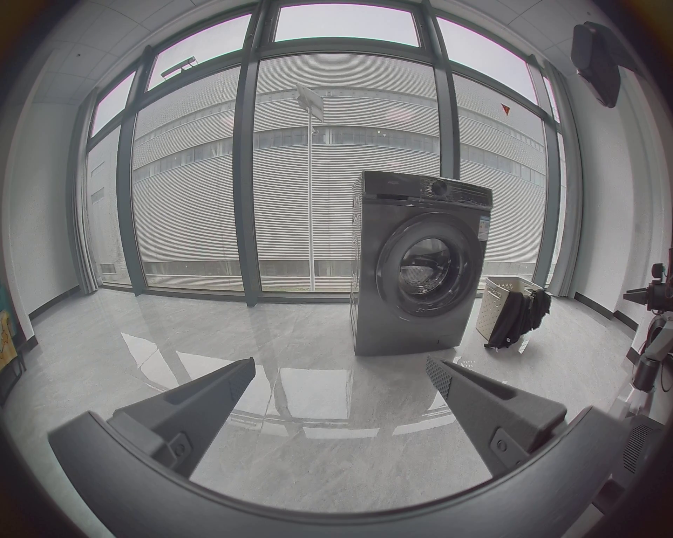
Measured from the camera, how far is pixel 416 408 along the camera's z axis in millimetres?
549

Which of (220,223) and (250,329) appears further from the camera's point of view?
(220,223)

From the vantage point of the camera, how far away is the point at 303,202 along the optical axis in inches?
48.27

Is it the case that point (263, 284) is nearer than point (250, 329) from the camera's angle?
No

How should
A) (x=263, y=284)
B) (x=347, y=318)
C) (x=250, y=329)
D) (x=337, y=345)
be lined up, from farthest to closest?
(x=263, y=284)
(x=347, y=318)
(x=250, y=329)
(x=337, y=345)

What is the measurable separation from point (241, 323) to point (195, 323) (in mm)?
354

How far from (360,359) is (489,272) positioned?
1.499 metres

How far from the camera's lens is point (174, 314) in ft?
3.644

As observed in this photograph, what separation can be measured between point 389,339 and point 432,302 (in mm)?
258

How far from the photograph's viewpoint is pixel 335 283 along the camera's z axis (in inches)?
56.12

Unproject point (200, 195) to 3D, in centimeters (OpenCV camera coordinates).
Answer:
(-108.0, -58.9, 118.9)

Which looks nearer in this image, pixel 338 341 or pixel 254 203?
pixel 338 341

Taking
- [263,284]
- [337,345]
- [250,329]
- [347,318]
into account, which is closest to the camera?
[337,345]

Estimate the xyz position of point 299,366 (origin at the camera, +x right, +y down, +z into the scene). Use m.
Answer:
(-0.172, 0.456, 0.779)

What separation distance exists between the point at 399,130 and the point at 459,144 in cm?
43.3

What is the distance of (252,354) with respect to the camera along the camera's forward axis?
833 millimetres

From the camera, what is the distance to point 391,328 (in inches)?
30.36

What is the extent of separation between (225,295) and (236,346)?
66.2 cm

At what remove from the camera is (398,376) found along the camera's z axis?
2.340 ft

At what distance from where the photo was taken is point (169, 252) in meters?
1.329

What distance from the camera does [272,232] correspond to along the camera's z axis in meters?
1.292

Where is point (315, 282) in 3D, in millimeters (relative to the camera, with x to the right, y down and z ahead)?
(-157, 101, 1420)

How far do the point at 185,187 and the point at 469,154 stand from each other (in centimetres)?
228.2
